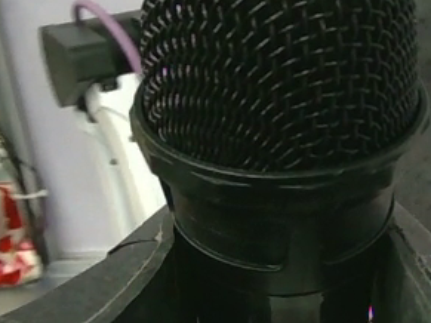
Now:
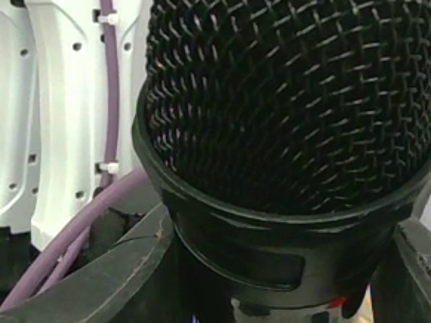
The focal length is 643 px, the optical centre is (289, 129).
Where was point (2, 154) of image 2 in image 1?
hidden
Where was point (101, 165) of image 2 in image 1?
hidden
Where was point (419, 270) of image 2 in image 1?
on the gripper
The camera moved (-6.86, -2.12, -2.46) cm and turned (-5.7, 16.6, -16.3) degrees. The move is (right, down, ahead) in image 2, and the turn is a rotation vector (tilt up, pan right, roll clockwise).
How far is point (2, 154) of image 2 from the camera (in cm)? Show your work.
Match in image 1: hidden, so can't triangulate
Estimated depth ≈ 47.8 cm
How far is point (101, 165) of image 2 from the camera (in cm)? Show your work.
Match in image 1: hidden, so can't triangulate
Estimated depth ≈ 40.4 cm
